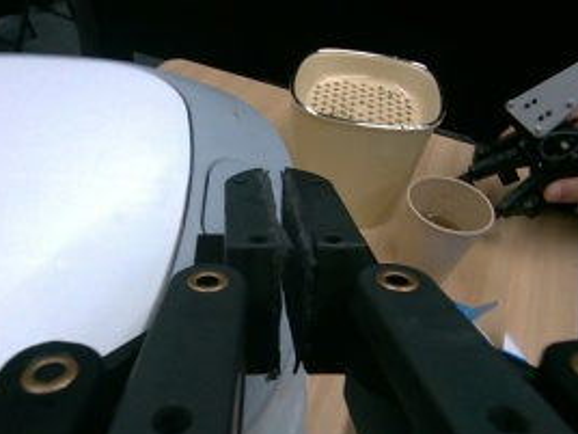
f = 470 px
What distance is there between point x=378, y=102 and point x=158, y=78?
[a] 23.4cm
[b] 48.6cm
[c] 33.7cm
c
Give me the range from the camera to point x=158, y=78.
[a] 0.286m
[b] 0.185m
b
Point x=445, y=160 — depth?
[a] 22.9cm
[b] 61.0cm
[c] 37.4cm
b
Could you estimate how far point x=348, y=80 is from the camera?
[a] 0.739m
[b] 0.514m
b
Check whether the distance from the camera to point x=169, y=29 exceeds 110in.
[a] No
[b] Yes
a
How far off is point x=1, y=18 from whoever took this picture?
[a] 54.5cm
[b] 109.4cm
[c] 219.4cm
c
